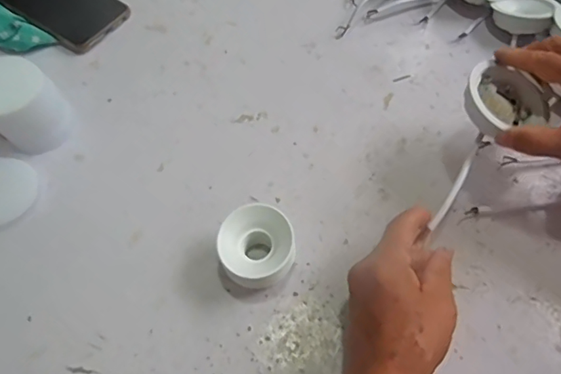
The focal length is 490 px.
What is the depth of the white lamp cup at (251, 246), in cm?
38.6
